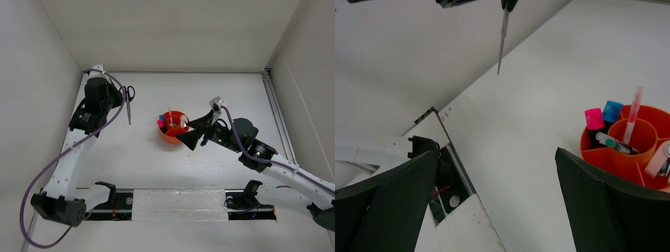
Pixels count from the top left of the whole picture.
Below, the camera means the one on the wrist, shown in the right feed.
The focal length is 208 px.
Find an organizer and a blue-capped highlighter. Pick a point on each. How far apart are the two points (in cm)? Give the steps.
Organizer: at (607, 163), depth ≈ 34.0 cm
Blue-capped highlighter: at (612, 110), depth ≈ 34.0 cm
Gap across the image ≈ 8.9 cm
Depth gap = 34.0 − 34.0 = 0.0 cm
Total distance = √(gap across the image² + depth gap²) = √(8.9² + 0.0²) = 8.9 cm
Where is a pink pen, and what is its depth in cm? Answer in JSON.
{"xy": [633, 113], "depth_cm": 29.1}
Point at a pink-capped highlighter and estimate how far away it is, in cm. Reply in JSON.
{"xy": [592, 119], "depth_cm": 34.0}
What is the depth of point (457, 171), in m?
0.563
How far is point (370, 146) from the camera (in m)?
0.401
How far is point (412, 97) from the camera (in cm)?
72.1
